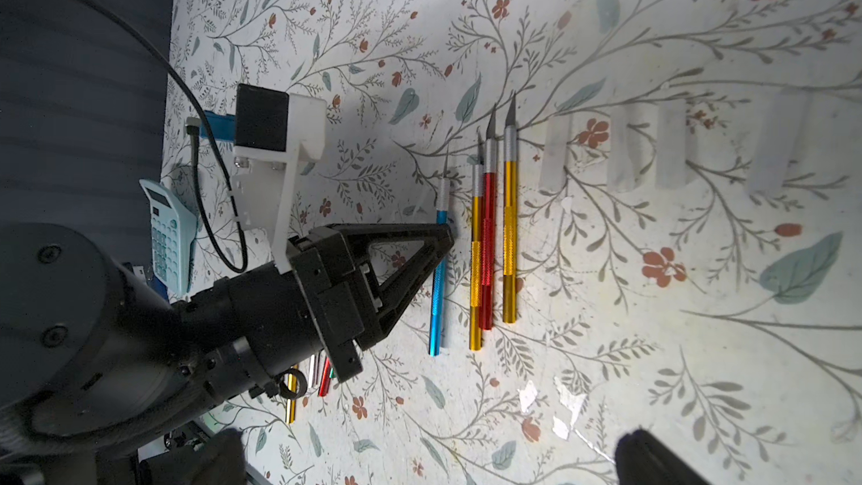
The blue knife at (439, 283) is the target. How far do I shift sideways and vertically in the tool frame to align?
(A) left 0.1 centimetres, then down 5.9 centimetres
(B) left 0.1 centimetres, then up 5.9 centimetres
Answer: A
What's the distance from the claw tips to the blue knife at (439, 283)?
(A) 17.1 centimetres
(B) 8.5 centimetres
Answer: A
